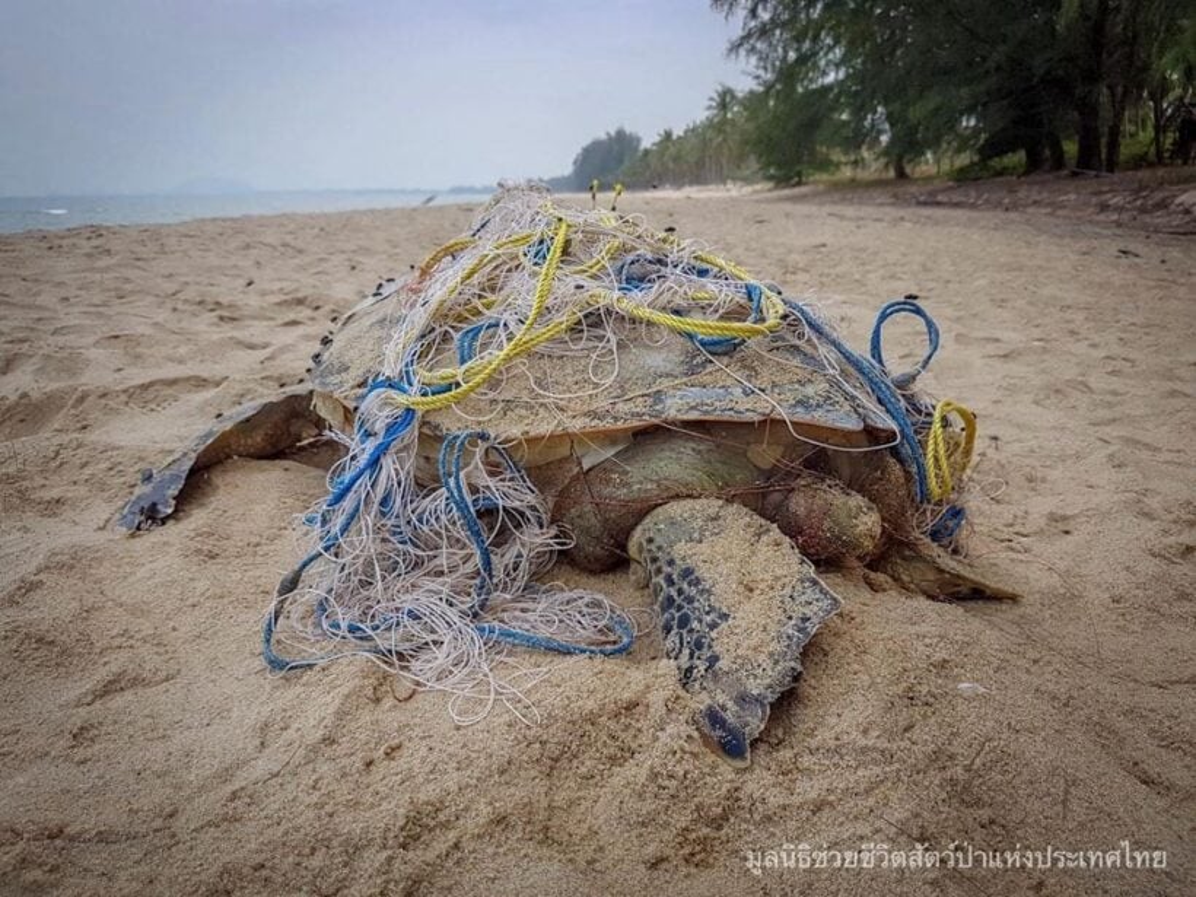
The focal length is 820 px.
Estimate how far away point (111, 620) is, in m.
0.917
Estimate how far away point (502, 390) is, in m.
0.987
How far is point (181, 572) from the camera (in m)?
1.011
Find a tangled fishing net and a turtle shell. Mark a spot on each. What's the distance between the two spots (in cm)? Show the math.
Tangled fishing net: pixel (479, 502), depth ≈ 96.5 cm
Turtle shell: pixel (632, 395), depth ≈ 94.8 cm
Gap across the image ≈ 21.9 cm
Depth gap = 96.5 − 94.8 = 1.7 cm
Straight-line distance = √(gap across the image² + depth gap²) = √(21.9² + 1.7²) = 22.0 cm
